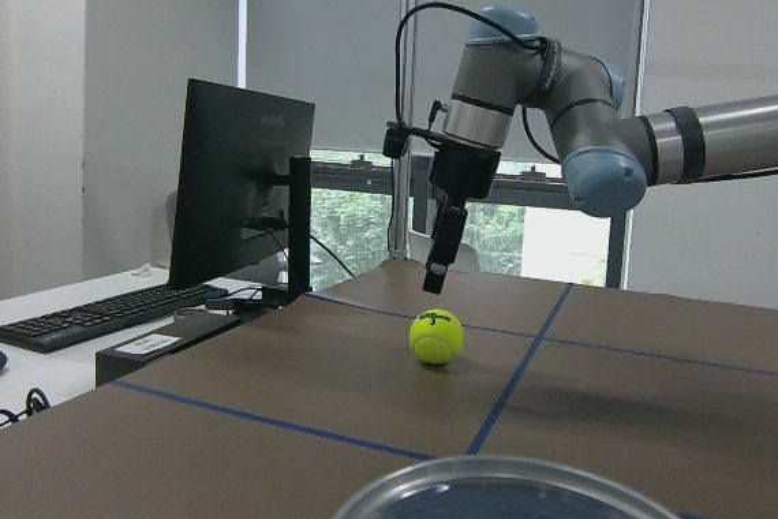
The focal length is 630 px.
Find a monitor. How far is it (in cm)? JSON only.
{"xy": [243, 161], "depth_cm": 109.3}
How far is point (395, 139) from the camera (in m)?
0.70
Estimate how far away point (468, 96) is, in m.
0.69
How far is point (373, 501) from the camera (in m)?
0.47
